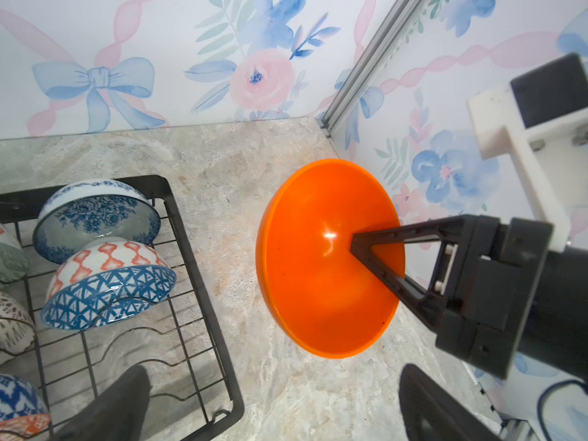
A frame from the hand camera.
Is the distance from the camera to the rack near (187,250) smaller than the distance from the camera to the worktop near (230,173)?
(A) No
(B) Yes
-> (B)
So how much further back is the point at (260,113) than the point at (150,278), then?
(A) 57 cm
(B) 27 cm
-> (B)
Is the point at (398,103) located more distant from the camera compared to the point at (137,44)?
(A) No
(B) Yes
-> (B)
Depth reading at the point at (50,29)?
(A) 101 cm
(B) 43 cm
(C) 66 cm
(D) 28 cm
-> (D)
